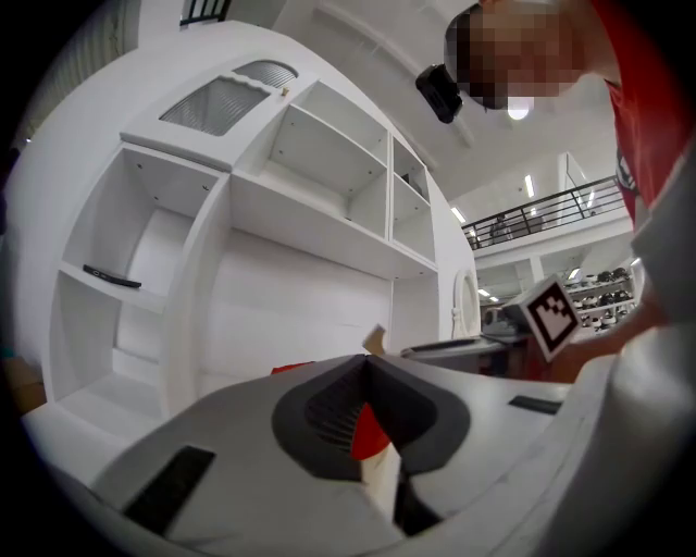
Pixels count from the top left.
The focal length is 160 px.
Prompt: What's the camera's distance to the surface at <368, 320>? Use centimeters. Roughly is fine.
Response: 64 centimeters

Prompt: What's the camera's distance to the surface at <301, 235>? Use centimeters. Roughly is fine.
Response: 40 centimeters

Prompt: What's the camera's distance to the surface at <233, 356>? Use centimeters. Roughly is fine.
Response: 36 centimeters

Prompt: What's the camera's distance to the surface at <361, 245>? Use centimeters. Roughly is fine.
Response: 44 centimeters

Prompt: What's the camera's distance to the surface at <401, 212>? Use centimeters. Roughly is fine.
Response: 69 centimeters

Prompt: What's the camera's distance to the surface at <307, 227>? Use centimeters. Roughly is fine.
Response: 37 centimeters

